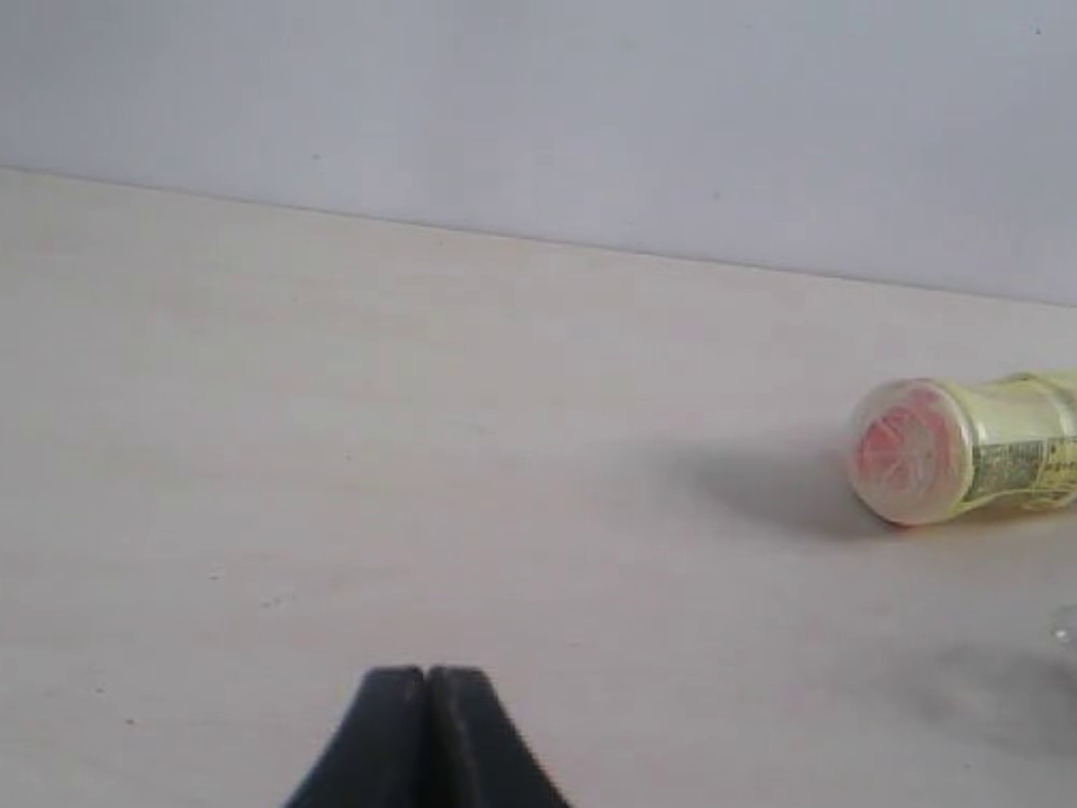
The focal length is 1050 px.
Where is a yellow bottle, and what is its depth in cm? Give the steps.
Location: (986, 447)
Endpoints: (977, 383), (985, 507)
Apparent size = √((985 − 977)² + (507 − 383)²) = 124 px
Physical size ≈ 5.2 cm
Depth = focal length × physical size ÷ apparent size = 1050 × 5.2 ÷ 124 = 44.0 cm
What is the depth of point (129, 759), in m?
0.316
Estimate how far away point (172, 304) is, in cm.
54.0
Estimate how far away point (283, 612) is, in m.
0.373
